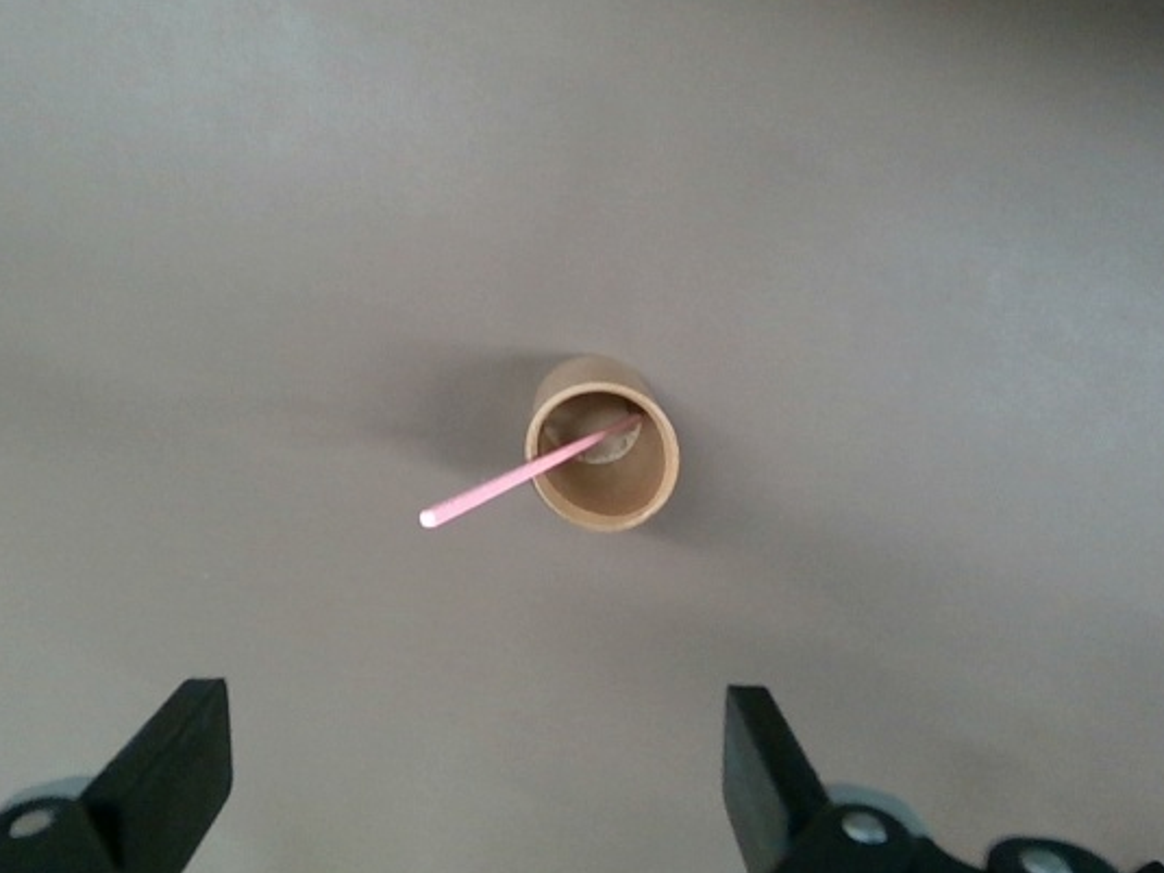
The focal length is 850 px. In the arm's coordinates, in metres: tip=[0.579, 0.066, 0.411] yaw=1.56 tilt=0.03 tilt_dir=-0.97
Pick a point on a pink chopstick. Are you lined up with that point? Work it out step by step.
Pink chopstick: at (488, 490)
Where the gripper would land: (528, 437)
Gap right in the picture ≈ -0.019 m
Gap up in the picture ≈ -0.021 m
Picture right, in the arm's axes = (cos(yaw), sin(yaw)) = (cos(1.56), sin(1.56)) = (0.011, 1.000)
Picture up, in the arm's axes = (-sin(yaw), cos(yaw)) = (-1.000, 0.011)
Move = gap right × picture right + gap up × picture up = -0.019 × (0.011, 1.000) + (-0.021) × (-1.000, 0.011) = (0.021, -0.019) m
Goal = tip + move = (0.579, 0.066) + (0.021, -0.019) = (0.600, 0.047) m
Distance to move = √(0.021² + (-0.019)²) = 0.028 m
Lined up (within 0.02 m)? 0.028 ≥ 0.02, so no
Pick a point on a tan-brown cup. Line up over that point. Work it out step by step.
Tan-brown cup: at (614, 493)
Where the gripper would land: (528, 437)
Gap right in the picture ≈ 0.049 m
Gap up in the picture ≈ -0.043 m
Picture right, in the arm's axes = (cos(yaw), sin(yaw)) = (cos(1.56), sin(1.56)) = (0.011, 1.000)
Picture up, in the arm's axes = (-sin(yaw), cos(yaw)) = (-1.000, 0.011)
Move = gap right × picture right + gap up × picture up = 0.049 × (0.011, 1.000) + (-0.043) × (-1.000, 0.011) = (0.044, 0.049) m
Goal = tip + move = (0.579, 0.066) + (0.044, 0.049) = (0.623, 0.115) m
Distance to move = √(0.044² + 0.049²) = 0.066 m
Lined up to begin with (within 0.02 m)? 0.066 ≥ 0.02, so no
